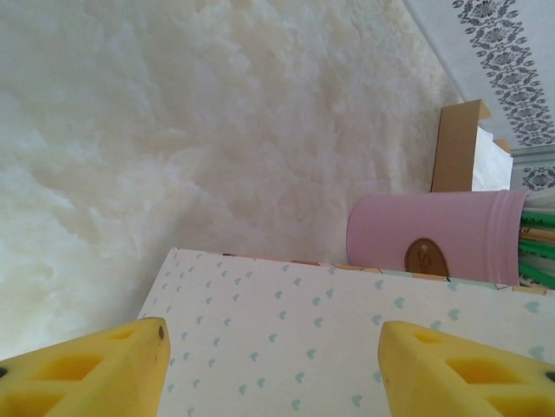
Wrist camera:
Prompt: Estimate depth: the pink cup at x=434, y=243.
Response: Approximately 302 mm.

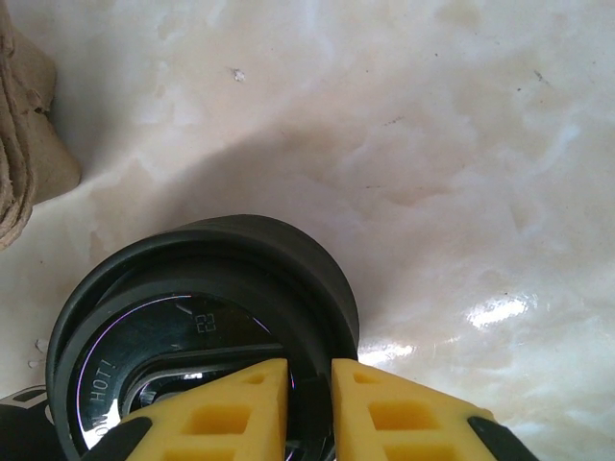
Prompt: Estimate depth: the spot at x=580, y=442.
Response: Approximately 134 mm.

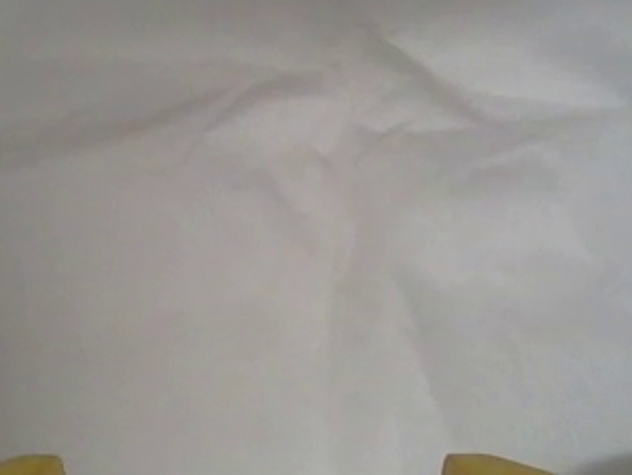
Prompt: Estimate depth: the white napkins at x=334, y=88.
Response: Approximately 180 mm.

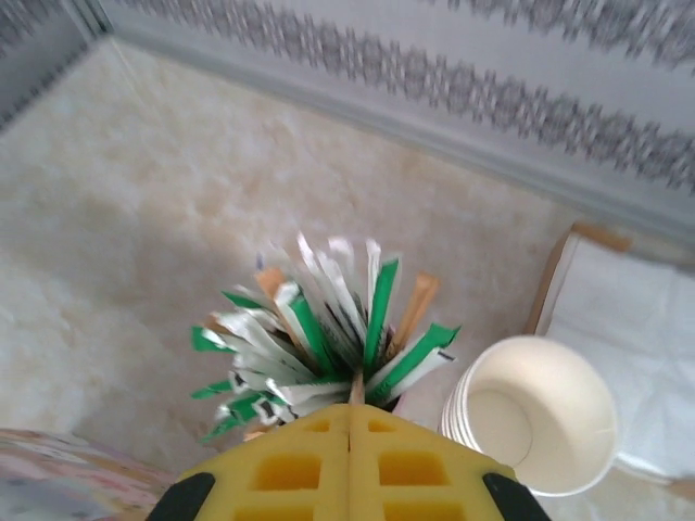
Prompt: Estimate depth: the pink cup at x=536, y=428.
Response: Approximately 323 mm.

